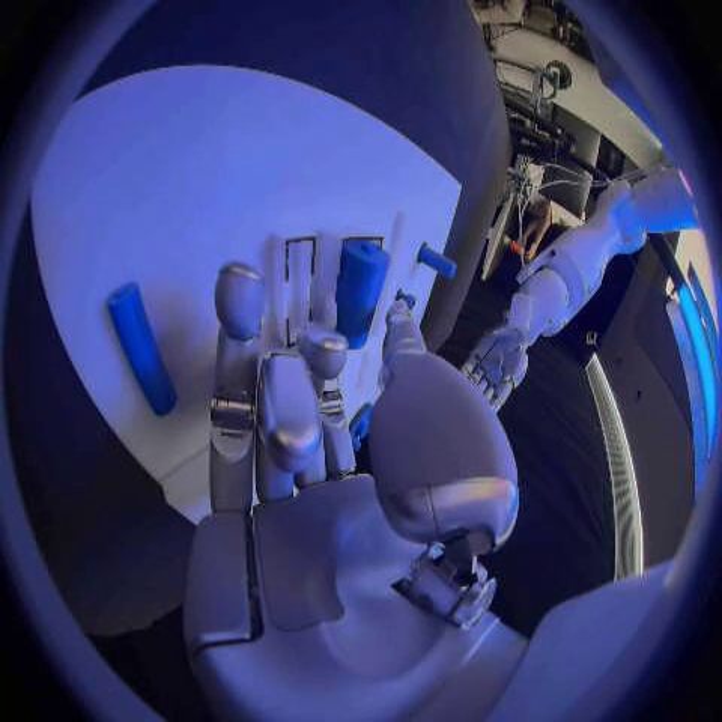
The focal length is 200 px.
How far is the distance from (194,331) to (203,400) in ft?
0.126

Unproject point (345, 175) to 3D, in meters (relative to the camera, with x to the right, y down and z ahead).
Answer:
(-0.007, -0.093, 0.107)

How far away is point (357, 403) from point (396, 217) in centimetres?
20.2

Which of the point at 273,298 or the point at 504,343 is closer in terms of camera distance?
the point at 273,298

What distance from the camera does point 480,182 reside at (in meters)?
0.290

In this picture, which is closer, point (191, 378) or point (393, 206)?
point (191, 378)

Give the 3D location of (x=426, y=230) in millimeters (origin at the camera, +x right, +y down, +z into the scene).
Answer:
(82, -122, 213)

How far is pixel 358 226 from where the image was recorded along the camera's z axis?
0.137 m

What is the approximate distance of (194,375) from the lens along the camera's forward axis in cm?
9.2

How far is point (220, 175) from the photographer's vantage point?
0.201 ft

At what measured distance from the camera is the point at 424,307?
339 millimetres

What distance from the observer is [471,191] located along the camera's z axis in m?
0.275

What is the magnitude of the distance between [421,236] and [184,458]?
0.917 ft

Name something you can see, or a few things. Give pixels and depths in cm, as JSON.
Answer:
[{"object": "short blue cylinder", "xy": [360, 291], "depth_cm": 12.4}]

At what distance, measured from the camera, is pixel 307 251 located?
11.3 cm

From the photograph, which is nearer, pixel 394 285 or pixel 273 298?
pixel 273 298

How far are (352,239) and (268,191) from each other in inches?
2.28

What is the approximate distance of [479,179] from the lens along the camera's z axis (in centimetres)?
27.9
